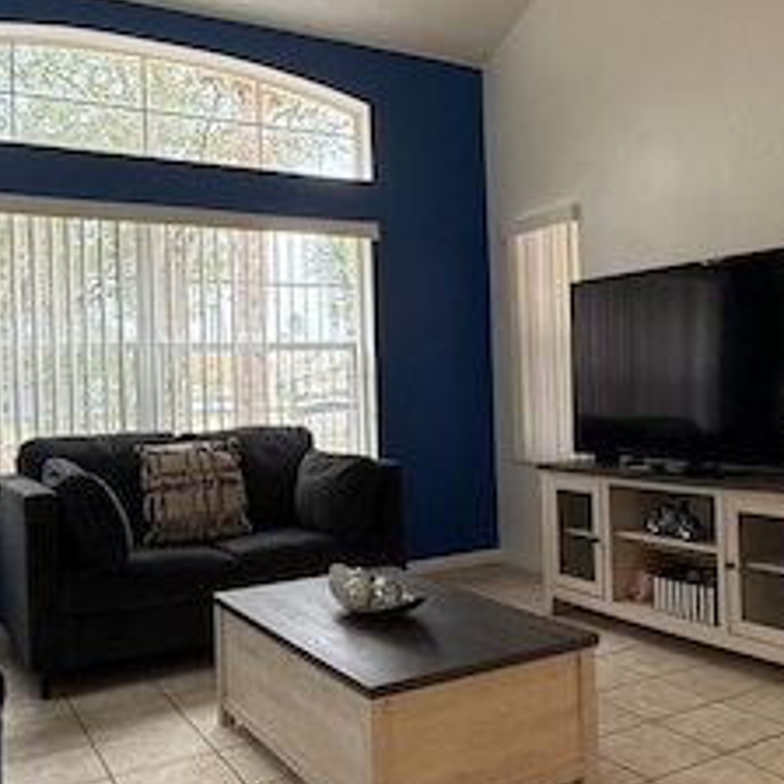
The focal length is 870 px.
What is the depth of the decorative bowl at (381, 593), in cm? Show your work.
Opposite edges: (328, 588), (423, 596)
Real size ≈ 27.9 cm
Size in pixels = √((423 − 328)² + (596 − 588)²) = 95 px
Distance from the camera = focal length × real size / size in pixels = 870 × 27.9 / 95 = 255.5 cm
